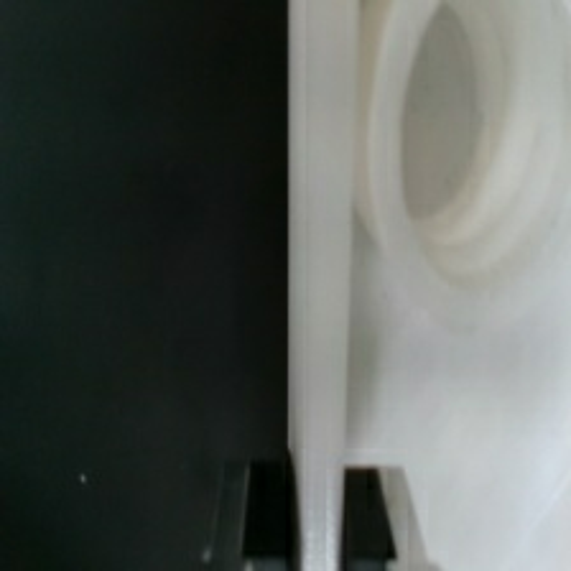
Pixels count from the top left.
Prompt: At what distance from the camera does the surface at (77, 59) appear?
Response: Looks like 0.109 meters.

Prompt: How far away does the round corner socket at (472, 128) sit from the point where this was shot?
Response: Roughly 0.111 meters from the viewpoint.

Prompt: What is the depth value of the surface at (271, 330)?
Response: It's roughly 0.122 meters from the lens.

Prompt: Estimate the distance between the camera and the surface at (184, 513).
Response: Roughly 0.135 meters.

